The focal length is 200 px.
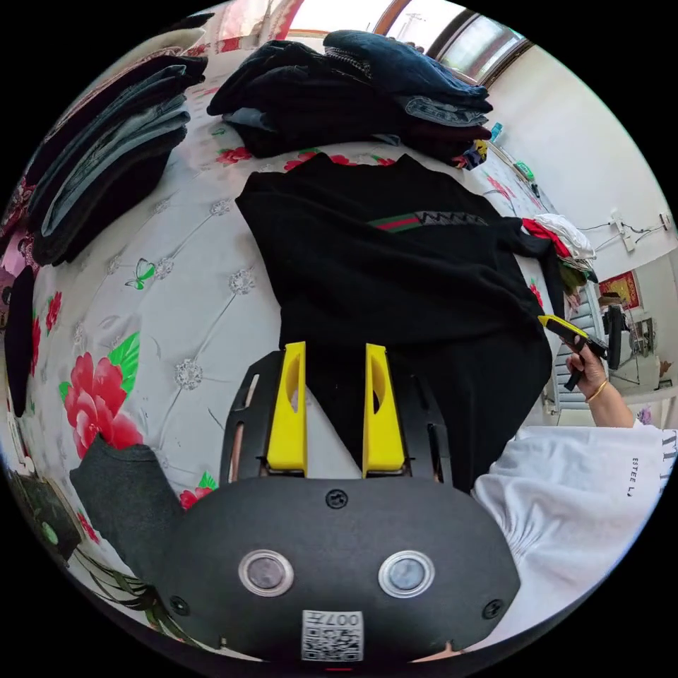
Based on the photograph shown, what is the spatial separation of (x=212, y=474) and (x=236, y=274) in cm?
23.4

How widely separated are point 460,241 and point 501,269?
0.115 meters

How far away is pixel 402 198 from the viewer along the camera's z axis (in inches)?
11.48

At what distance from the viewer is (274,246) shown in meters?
0.200

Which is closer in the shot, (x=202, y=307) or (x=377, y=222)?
(x=202, y=307)

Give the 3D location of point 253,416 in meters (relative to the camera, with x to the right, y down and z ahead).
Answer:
(-0.037, 0.030, 0.074)

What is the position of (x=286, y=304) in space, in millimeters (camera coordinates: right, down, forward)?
(-62, -44, 210)

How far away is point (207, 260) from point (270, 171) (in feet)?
0.663

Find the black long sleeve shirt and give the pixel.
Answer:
(395, 282)

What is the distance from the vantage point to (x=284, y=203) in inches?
8.36

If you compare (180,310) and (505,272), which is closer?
(180,310)

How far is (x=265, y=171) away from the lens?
250 mm

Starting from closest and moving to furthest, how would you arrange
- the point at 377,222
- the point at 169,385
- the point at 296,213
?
the point at 169,385
the point at 296,213
the point at 377,222

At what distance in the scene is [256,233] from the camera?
20.3 centimetres

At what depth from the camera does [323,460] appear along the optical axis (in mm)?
195

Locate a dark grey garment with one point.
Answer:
(120, 487)

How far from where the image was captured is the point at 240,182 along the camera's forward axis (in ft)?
0.771

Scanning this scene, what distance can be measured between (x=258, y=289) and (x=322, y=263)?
3.15 inches

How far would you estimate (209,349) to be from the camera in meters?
0.188
